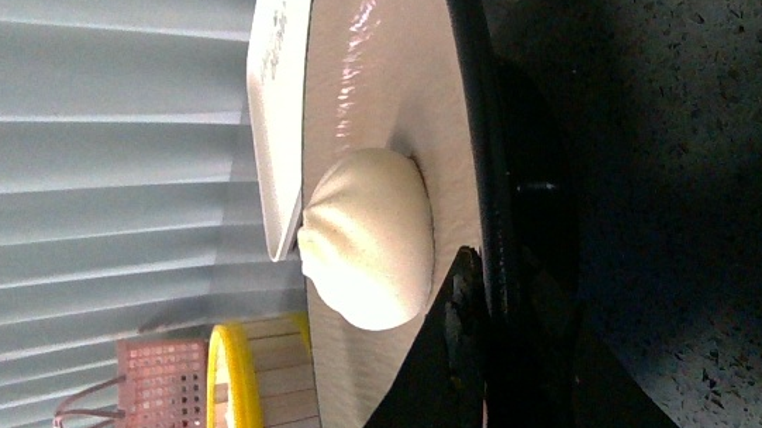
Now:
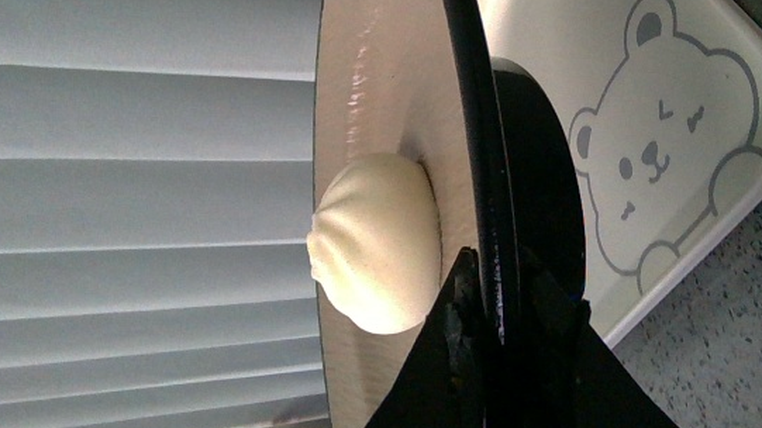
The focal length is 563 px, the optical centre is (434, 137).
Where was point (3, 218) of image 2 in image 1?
out of view
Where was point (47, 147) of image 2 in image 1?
out of view
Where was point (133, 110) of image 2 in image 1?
out of view
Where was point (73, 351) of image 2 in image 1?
out of view
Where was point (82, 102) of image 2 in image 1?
out of view
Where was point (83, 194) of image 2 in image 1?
out of view
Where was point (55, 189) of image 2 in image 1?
out of view
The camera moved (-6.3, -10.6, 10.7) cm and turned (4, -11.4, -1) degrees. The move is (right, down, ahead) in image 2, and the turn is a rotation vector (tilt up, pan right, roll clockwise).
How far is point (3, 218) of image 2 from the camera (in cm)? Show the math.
In image 1: out of view, so can't triangulate
Depth ≈ 56.4 cm
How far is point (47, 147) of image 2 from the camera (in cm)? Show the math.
In image 1: out of view, so can't triangulate
Depth ≈ 48.7 cm
